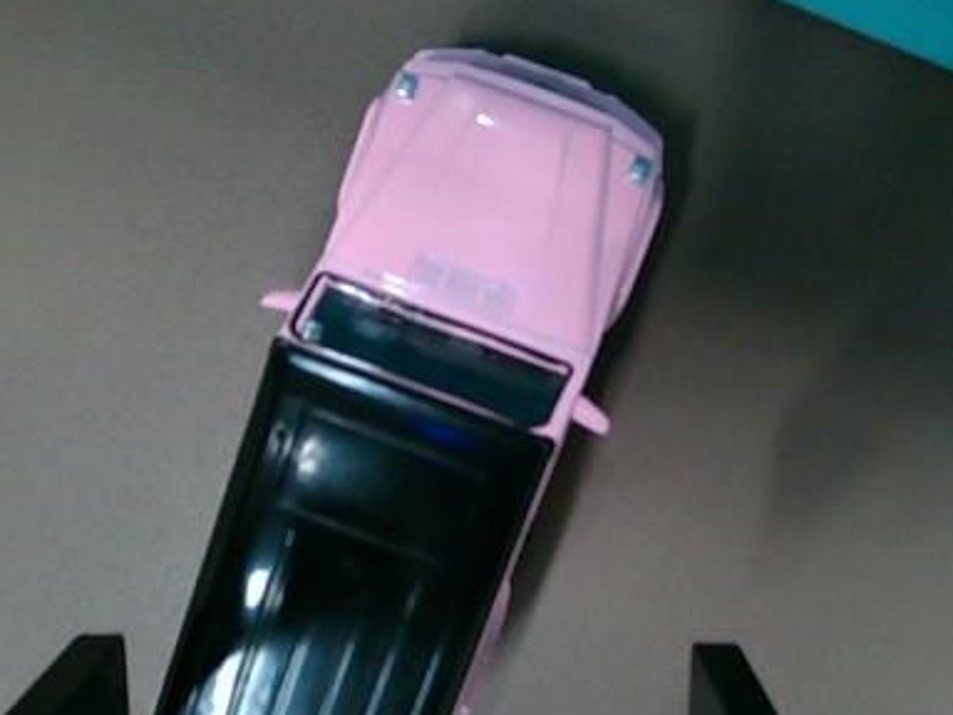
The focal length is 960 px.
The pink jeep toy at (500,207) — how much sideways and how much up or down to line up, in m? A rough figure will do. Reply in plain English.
For a straight-on approach to the pink jeep toy at (500,207), shift the end effector 0.01 m right and 0.08 m up.
